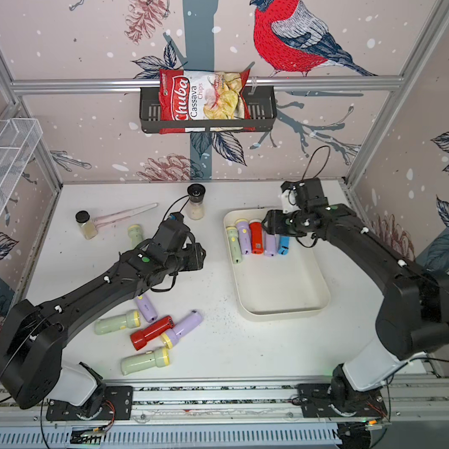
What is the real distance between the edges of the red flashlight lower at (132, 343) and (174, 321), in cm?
12.3
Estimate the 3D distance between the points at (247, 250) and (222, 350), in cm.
31.5
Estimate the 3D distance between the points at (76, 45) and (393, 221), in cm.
113.1
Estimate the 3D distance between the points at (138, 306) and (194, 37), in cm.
78.9
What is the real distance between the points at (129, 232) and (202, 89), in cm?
51.4
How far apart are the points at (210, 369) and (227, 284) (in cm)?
24.2
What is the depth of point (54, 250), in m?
1.04
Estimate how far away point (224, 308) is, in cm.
89.9
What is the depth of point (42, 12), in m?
0.82
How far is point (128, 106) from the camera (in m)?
1.02
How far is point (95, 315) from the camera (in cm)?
50.5
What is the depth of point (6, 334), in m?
0.44
